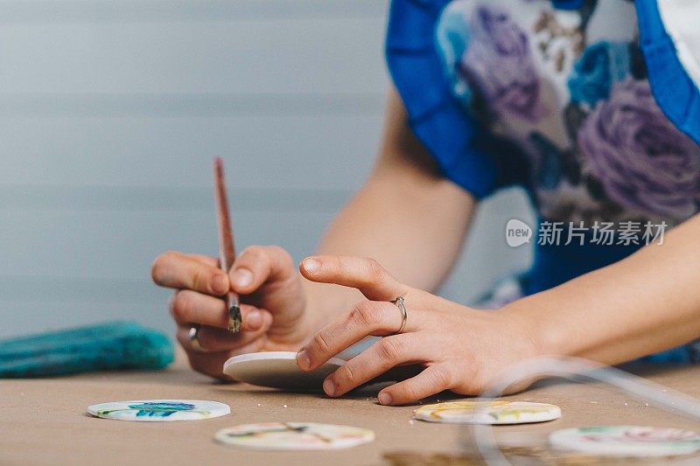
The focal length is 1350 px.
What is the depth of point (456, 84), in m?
1.34
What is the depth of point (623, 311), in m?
1.01
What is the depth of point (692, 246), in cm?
103.7
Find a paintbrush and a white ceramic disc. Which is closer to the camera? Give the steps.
Paintbrush: at (226, 241), depth ≈ 110.0 cm
White ceramic disc: at (295, 436), depth ≈ 78.7 cm
Comparison: 78.7 < 110.0
Closer to the camera: white ceramic disc
